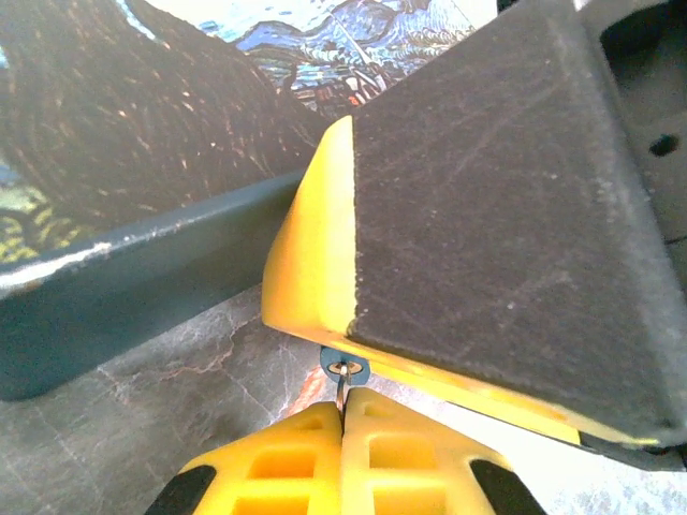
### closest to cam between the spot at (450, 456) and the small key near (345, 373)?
That's the spot at (450, 456).

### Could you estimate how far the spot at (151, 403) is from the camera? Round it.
Estimated at 0.11 m.

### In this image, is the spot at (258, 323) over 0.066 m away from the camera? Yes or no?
Yes

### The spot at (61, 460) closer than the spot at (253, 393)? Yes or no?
Yes

